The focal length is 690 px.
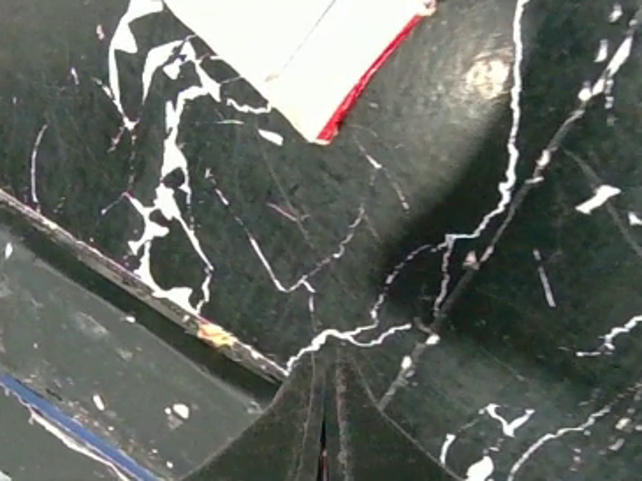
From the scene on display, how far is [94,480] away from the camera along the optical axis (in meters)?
0.262

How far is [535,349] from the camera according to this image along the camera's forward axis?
167mm

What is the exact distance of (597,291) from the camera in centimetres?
15.5

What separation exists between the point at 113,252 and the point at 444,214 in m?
0.103

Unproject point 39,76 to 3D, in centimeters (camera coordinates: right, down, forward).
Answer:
(-7.8, -4.5, 19.4)

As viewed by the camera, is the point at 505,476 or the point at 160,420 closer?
the point at 505,476

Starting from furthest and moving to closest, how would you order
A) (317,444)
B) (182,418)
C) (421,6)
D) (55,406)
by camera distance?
(55,406), (182,418), (421,6), (317,444)

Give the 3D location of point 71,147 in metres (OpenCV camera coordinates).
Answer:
(-0.071, -0.026, 0.200)

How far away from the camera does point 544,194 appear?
151 millimetres

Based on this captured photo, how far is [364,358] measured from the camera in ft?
0.617

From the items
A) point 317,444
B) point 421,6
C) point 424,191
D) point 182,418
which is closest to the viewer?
point 317,444

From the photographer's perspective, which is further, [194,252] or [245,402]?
[245,402]

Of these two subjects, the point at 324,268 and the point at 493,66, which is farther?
the point at 324,268

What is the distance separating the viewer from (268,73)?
0.522ft

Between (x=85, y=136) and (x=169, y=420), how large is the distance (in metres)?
0.100

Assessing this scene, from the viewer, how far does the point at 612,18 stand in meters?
0.133

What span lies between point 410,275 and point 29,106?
4.68 inches

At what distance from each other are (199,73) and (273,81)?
0.98 inches

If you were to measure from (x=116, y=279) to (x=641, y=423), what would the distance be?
6.20 inches

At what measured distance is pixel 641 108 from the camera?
0.137 m

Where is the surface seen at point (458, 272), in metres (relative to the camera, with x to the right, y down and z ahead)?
(0.033, 0.008, 0.167)

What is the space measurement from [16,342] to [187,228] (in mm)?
101

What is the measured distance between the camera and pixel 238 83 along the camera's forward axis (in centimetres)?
17.1
